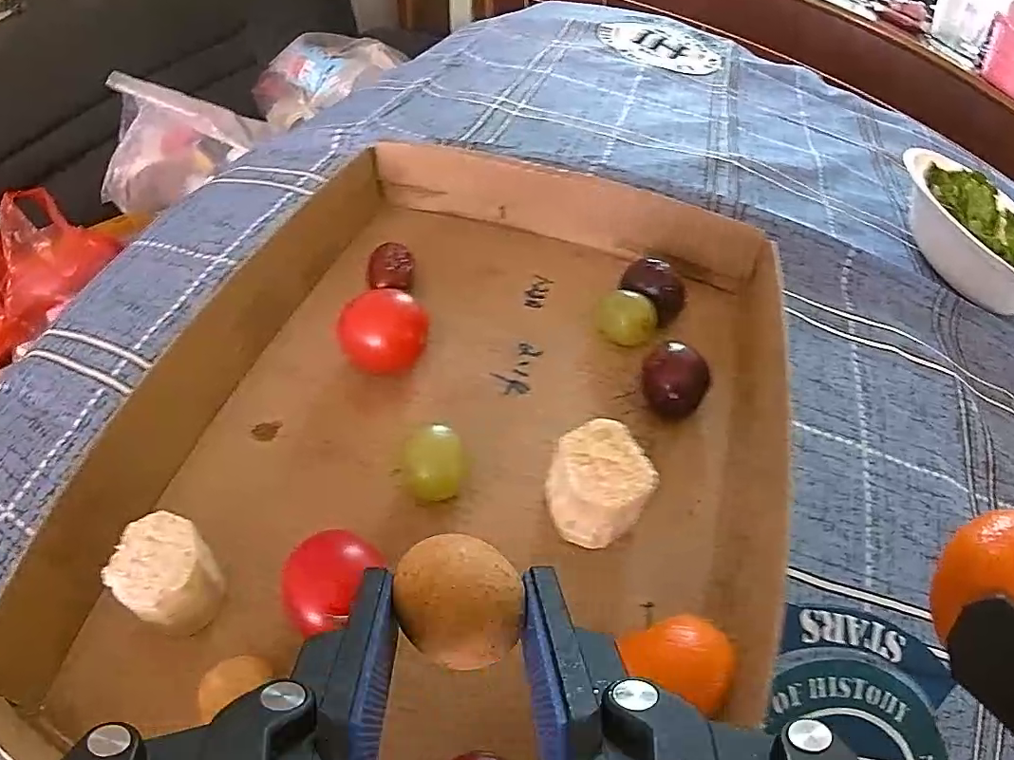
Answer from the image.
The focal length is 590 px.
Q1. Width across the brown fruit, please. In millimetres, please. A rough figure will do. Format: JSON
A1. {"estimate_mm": 25}

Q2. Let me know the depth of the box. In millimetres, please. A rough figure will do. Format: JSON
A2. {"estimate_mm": 189}

